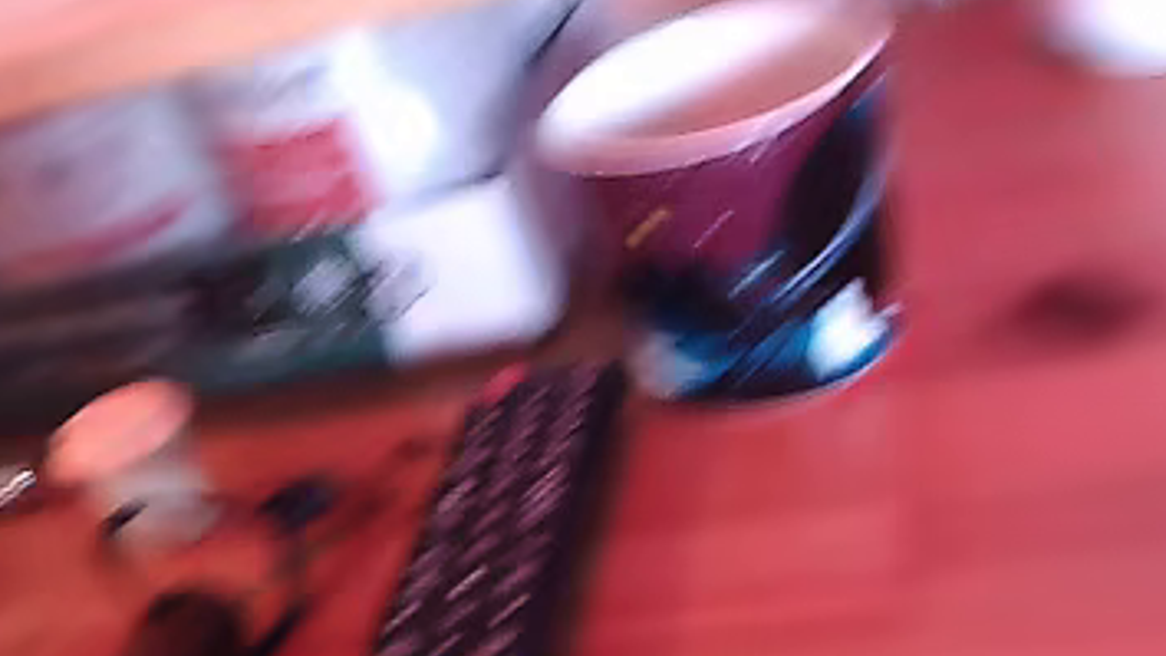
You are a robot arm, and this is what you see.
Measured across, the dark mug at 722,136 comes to 7.2 cm.
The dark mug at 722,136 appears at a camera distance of 35.4 cm.
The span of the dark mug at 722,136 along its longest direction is 10.8 cm.
